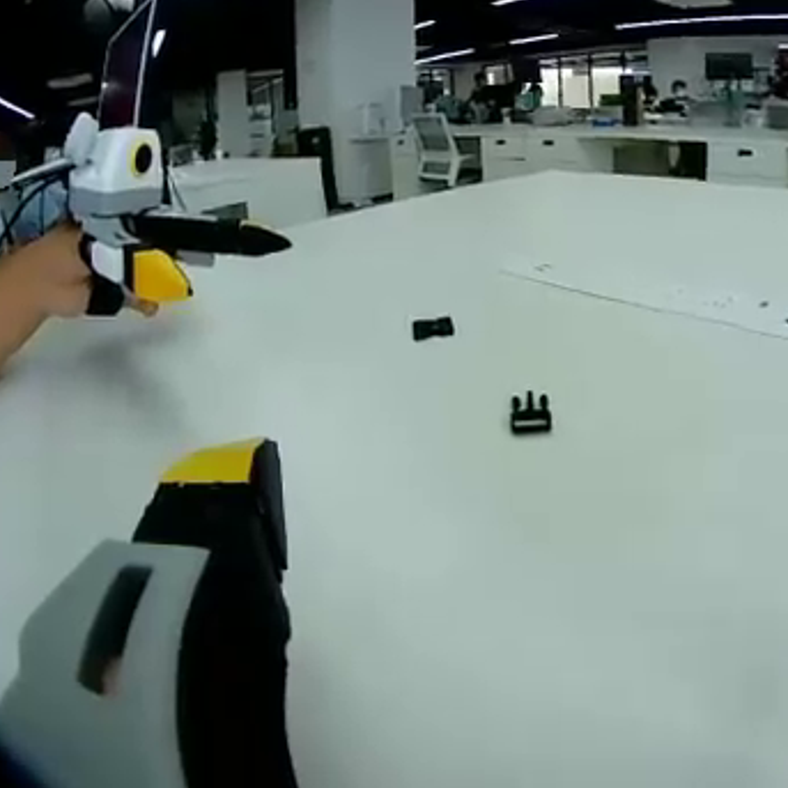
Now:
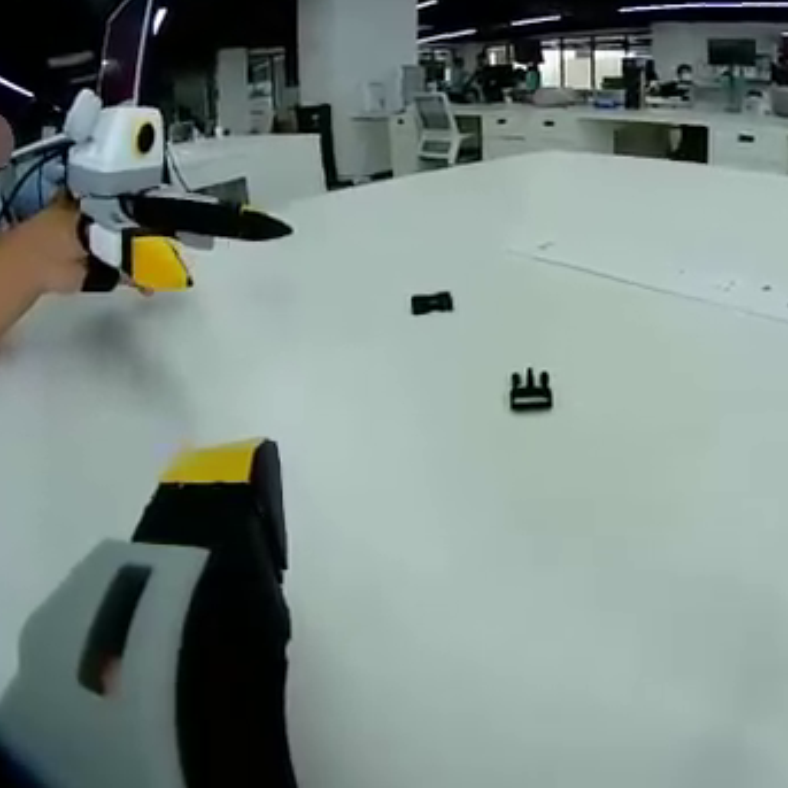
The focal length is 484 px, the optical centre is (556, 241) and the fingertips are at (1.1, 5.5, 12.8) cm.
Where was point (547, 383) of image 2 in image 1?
[546, 406]
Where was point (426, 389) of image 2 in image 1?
[426, 412]
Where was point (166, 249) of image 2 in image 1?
[167, 264]
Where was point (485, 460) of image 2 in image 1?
[484, 482]
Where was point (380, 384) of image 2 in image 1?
[380, 407]
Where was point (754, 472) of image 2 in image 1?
[749, 488]
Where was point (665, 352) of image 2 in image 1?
[662, 372]
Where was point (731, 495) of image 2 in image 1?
[727, 511]
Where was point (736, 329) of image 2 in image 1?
[733, 345]
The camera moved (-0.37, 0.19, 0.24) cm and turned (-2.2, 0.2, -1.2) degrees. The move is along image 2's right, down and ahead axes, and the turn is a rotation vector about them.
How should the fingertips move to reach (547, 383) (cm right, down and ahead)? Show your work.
Same point in image 1: (546, 406)
Lens distortion: small
With the camera's turn undone = (546, 406) rotated by (2.2, -0.2, 1.2) degrees = (541, 385)
Shift in x = 541 − 547 = -6 px, too small to triangulate
Depth by eye ≈ 23.4 cm
Right of the camera ≈ -0.4 cm
Down from the camera ≈ 7.1 cm
Offset = (right, down, depth) − fingertips = (-0.4, 7.1, 23.4) − (1.1, 5.5, 12.8) = (-1.5, 1.6, 10.6) cm
Between the fingers? no
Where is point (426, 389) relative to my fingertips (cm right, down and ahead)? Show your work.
Same point in image 1: (426, 412)
Lens distortion: small
With the camera's turn undone = (426, 412) rotated by (2.2, -0.2, 1.2) degrees = (423, 389)
Shift in x = 423 − 426 = -3 px, too small to triangulate
Depth by eye ≈ 23.7 cm
Right of the camera ≈ -6.8 cm
Down from the camera ≈ 7.7 cm
Offset = (right, down, depth) − fingertips = (-6.8, 7.7, 23.7) − (1.1, 5.5, 12.8) = (-7.9, 2.2, 10.9) cm
Between the fingers? no
